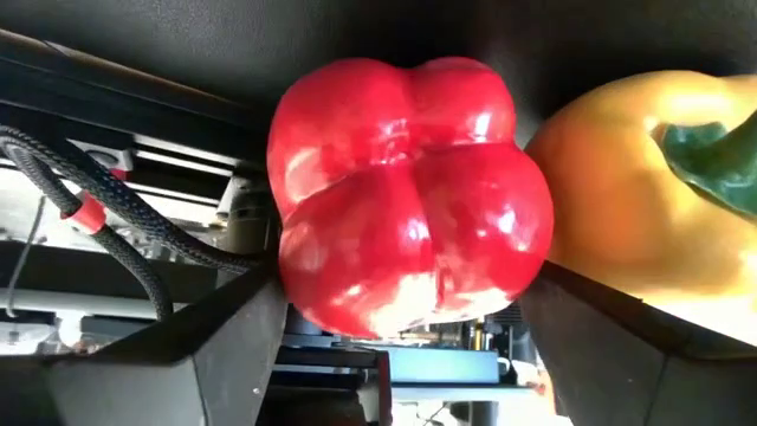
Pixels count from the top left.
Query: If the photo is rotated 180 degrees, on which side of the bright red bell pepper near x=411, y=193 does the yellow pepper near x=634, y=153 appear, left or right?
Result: Left.
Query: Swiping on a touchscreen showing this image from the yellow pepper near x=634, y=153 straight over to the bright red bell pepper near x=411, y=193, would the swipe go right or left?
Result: Left.
